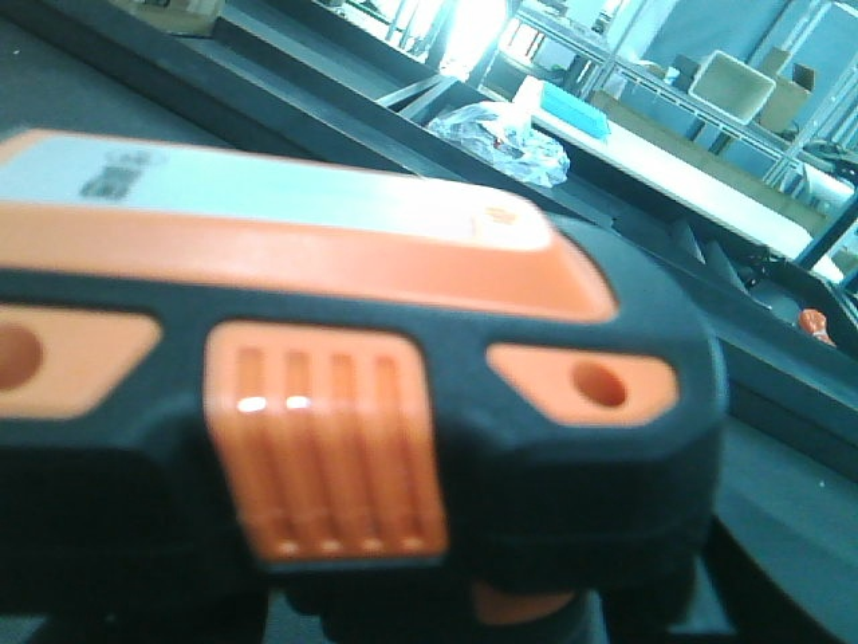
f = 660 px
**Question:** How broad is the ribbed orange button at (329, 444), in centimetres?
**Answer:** That'd be about 1.9 centimetres.

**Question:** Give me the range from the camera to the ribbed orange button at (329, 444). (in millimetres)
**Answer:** About 60 millimetres from the camera.

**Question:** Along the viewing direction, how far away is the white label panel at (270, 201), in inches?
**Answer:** Roughly 3.2 inches from the viewpoint.

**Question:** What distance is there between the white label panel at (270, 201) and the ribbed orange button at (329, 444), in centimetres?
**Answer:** About 3.4 centimetres.

